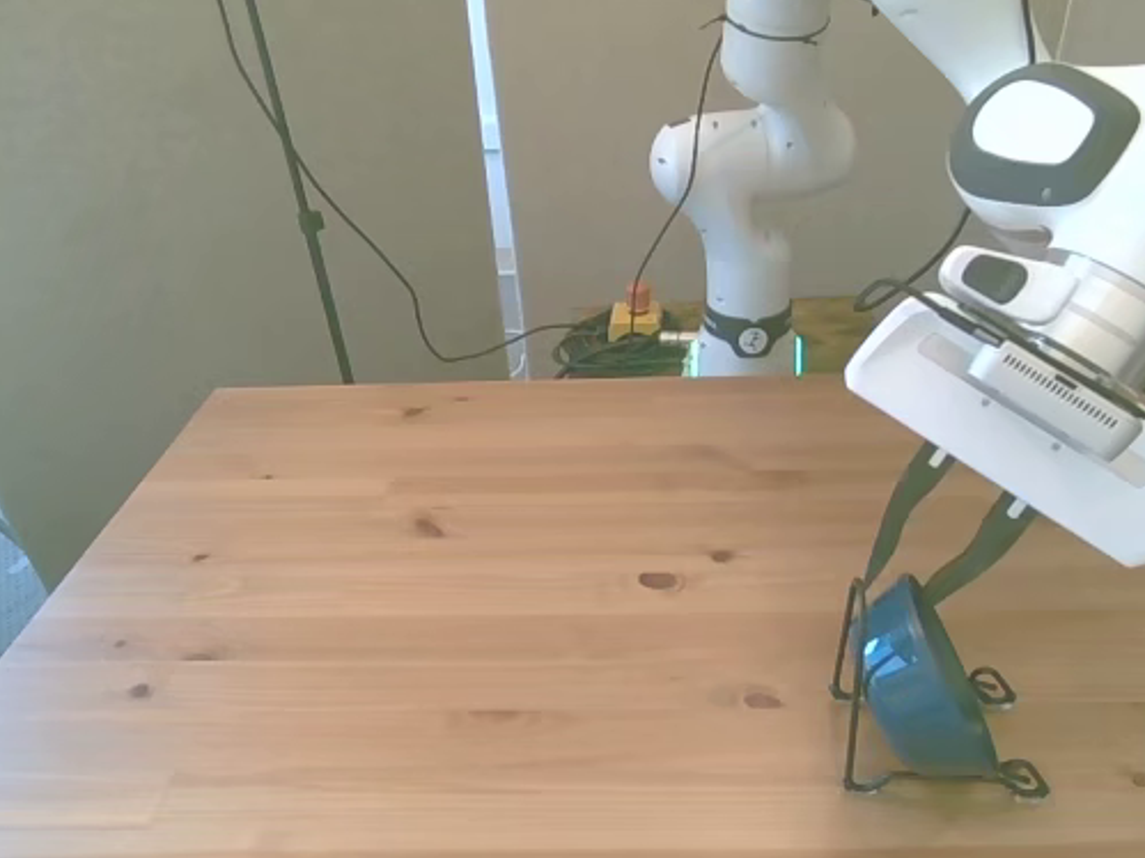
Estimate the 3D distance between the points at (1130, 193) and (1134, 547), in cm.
18.8
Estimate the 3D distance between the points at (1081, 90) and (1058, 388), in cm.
16.1
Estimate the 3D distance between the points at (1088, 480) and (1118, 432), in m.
0.030
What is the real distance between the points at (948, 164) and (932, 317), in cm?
10.5
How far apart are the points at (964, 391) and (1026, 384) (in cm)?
3.3
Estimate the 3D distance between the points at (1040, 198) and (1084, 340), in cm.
8.7
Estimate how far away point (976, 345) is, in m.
0.505
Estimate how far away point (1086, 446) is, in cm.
49.3
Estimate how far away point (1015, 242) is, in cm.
55.7
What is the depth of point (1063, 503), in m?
0.496
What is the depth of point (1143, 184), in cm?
45.9
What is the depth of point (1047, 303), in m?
0.474
